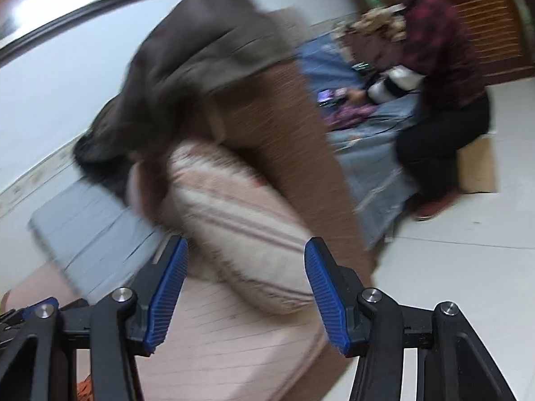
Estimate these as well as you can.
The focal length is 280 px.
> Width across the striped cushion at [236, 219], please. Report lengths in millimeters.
161
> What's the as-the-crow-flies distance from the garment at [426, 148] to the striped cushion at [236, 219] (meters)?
0.959
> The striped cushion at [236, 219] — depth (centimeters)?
41.4
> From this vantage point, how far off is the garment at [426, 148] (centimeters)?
96.6
